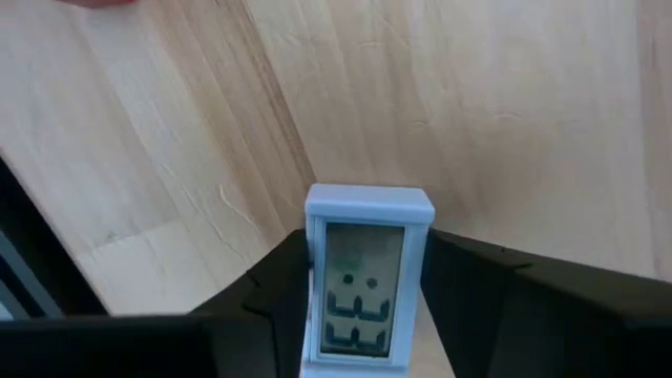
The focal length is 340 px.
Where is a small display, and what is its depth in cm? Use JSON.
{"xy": [364, 246], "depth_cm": 9.5}
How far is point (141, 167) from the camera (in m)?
0.11
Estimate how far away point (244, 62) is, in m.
0.09
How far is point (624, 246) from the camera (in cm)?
10.7
